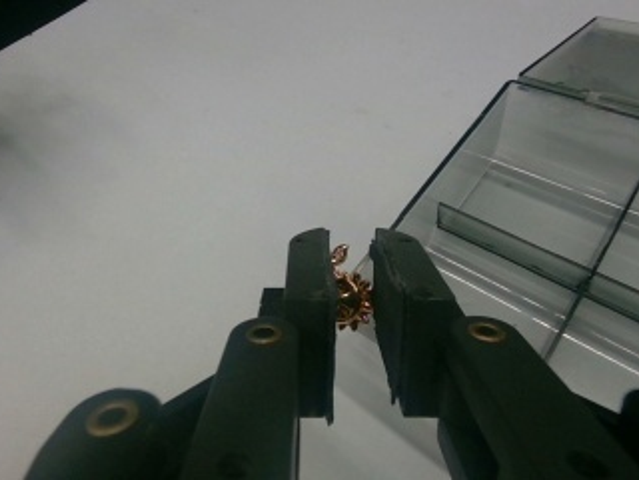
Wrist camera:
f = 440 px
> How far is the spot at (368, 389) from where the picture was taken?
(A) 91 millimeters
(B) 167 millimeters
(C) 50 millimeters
(B) 167 millimeters
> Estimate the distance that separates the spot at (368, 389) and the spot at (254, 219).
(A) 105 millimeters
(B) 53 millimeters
(A) 105 millimeters
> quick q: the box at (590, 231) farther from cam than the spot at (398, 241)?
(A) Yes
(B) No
(A) Yes
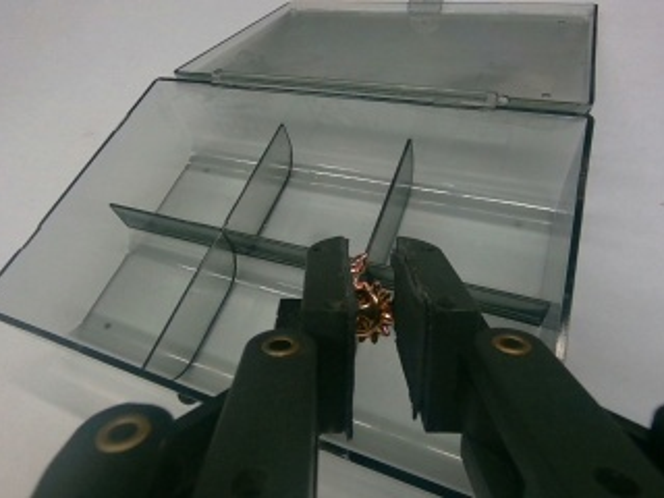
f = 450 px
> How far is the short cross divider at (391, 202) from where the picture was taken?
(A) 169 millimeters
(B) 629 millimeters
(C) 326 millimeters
(A) 169 millimeters
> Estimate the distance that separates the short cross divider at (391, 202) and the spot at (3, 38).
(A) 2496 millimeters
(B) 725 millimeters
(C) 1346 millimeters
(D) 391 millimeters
(D) 391 millimeters
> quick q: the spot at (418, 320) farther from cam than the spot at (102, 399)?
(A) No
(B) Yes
(A) No
